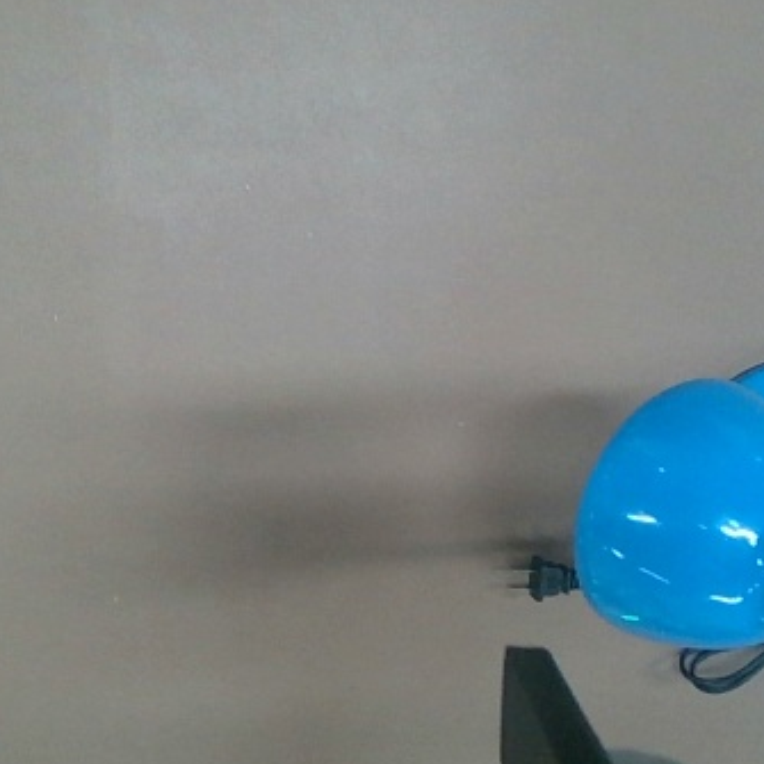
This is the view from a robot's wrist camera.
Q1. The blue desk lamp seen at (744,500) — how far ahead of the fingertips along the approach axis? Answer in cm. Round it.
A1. 16 cm.

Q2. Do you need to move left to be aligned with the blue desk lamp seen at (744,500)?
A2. Nope.

